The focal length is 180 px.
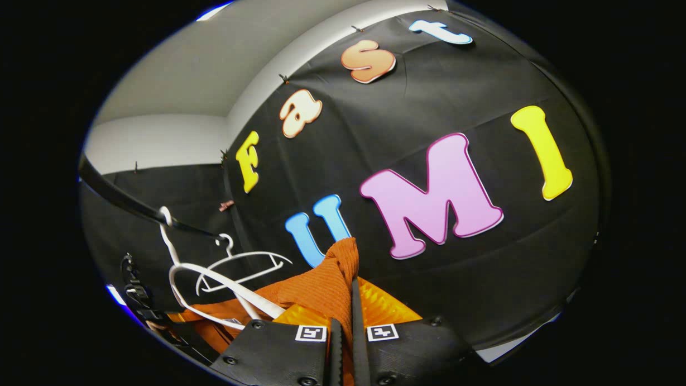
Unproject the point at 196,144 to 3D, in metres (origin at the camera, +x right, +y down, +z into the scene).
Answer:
(-1.674, -0.644, 1.448)

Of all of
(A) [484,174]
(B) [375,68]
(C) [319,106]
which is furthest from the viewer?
(C) [319,106]

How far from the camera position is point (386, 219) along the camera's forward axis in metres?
0.479

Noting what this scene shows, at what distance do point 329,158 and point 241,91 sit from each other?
7.584ft

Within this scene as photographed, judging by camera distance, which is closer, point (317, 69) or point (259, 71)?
point (317, 69)

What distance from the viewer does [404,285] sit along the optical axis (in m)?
0.457

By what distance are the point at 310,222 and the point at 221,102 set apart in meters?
2.442

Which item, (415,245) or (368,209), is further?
(368,209)

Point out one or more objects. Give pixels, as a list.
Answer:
- rail [130,200]

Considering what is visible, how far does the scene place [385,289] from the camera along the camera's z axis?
0.490m

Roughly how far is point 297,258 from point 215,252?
0.550 meters

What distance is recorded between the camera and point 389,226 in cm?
47.4

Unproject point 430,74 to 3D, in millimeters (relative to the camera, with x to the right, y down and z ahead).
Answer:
(268, -419, 379)

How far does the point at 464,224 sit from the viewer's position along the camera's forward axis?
0.367 m

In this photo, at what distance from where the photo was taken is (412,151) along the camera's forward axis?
43.8cm

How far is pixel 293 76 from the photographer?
0.705m

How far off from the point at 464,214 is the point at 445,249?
0.384 feet

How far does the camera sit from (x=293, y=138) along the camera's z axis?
0.685 metres
